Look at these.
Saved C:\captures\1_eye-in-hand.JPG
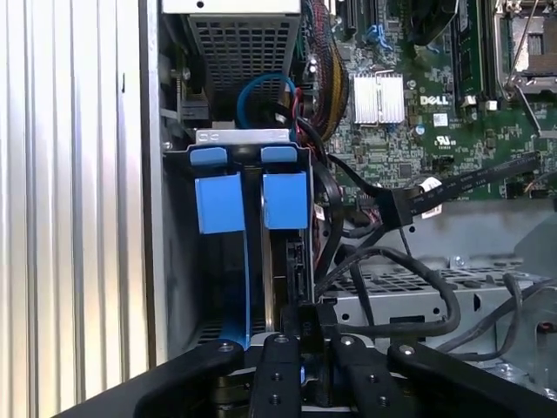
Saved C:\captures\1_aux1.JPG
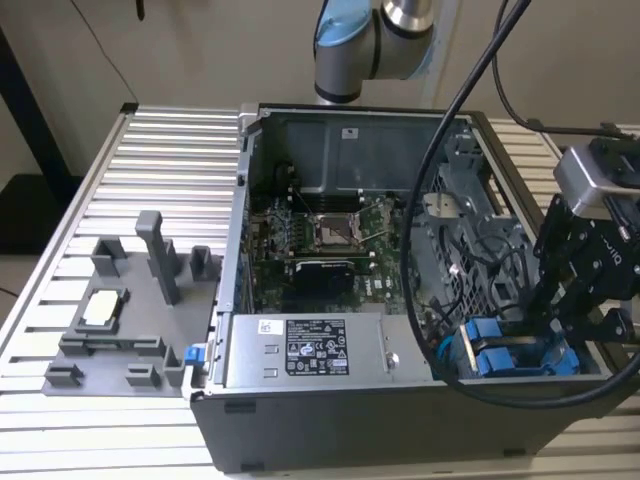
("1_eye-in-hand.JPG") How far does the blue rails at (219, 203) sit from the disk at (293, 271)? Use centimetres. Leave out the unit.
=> 4.8
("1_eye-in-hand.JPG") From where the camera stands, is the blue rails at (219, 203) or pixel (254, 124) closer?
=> blue rails at (219, 203)
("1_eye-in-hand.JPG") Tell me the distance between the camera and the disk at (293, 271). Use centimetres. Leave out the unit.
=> 16.5
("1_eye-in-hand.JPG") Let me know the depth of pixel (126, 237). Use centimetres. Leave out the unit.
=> 30.8
